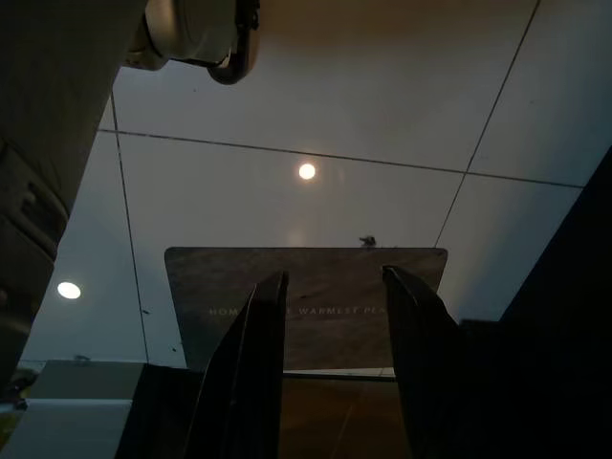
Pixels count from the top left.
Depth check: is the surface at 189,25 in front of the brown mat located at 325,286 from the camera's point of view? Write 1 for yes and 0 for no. 1
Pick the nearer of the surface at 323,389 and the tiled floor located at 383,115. the tiled floor located at 383,115
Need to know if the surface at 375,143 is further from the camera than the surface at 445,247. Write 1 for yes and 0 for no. 0
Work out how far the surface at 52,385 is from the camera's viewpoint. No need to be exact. approx. 87 centimeters
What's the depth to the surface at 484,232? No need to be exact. approx. 76 centimeters
